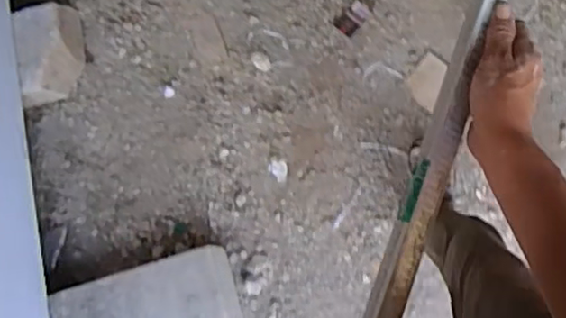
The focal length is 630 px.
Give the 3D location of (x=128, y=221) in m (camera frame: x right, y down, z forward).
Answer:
(-0.346, 0.149, 1.616)

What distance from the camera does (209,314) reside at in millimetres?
1423

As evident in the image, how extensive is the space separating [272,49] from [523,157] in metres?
1.184

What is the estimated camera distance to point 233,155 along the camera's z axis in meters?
1.567

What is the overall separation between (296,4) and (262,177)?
44.4cm

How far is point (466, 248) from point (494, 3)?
497 mm

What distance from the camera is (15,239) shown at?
1.502 m

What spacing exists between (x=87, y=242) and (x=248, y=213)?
0.382 meters

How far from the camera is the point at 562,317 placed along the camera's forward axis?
1.416ft

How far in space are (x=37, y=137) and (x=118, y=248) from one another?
346 millimetres

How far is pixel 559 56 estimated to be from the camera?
1.490m

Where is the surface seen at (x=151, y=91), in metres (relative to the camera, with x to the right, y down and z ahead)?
(-0.300, -0.163, 1.650)

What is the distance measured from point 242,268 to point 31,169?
0.563 metres

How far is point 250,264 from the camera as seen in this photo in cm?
150.3

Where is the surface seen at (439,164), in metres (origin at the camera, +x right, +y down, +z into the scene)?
(0.134, 0.005, 0.523)

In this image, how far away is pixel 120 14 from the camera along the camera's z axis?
172.9cm

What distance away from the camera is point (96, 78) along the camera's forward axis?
1699 millimetres

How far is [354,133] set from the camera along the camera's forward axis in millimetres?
1517
